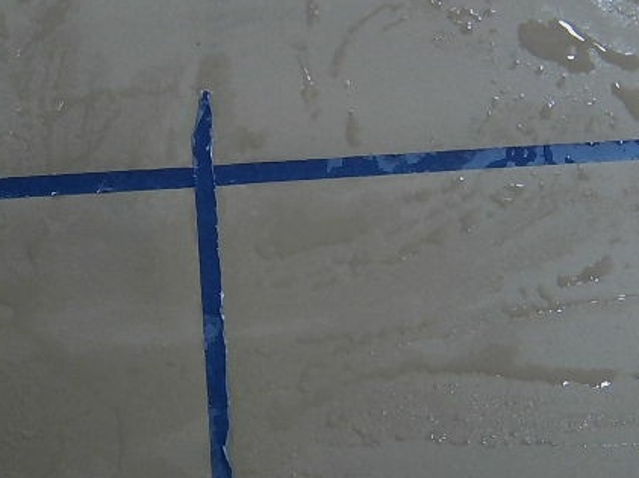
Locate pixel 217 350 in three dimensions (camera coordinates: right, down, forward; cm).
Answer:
(-4.9, 5.4, 33.9)

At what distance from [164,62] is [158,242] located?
0.289ft

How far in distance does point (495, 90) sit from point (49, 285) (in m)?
0.238

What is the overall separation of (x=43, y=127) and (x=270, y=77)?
11.3 centimetres

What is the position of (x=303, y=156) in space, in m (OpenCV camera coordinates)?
(-0.008, -0.040, 0.347)

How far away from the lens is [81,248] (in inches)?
13.40

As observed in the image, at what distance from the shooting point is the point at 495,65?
1.156ft

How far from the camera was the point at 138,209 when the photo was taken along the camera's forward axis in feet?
1.124

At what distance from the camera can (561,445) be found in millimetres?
340

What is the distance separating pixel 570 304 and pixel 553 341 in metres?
0.020

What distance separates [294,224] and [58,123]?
0.408ft

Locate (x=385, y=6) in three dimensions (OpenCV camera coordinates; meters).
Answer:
(0.033, -0.115, 0.353)

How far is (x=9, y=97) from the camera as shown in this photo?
34.4 centimetres

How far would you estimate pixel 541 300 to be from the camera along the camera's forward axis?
1.132ft

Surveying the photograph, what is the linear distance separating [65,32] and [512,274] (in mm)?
248

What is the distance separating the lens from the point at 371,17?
1.156 ft

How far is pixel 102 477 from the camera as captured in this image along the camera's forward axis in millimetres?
333

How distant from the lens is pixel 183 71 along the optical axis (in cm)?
34.8
